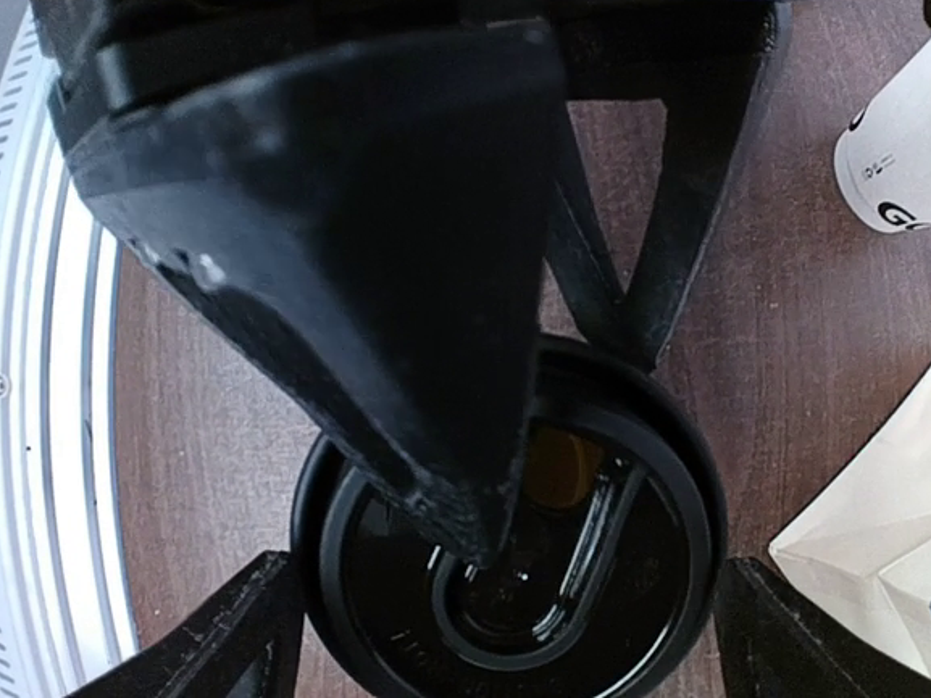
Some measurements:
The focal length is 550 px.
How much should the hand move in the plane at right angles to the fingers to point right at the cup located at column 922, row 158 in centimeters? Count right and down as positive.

[16.6, -7.3]

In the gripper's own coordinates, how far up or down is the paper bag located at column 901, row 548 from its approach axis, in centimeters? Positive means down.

5.2

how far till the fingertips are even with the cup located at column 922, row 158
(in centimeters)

11.8

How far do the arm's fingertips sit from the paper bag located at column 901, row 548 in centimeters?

15.5

